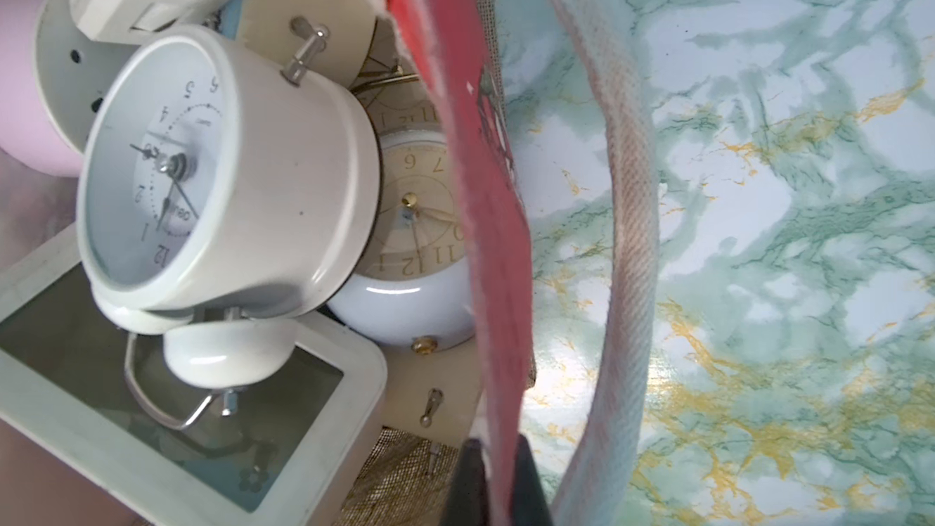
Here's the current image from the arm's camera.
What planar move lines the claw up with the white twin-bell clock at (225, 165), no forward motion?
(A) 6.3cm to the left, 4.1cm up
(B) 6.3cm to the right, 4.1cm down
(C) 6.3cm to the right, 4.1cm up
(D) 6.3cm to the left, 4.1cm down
A
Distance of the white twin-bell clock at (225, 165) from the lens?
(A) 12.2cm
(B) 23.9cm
A
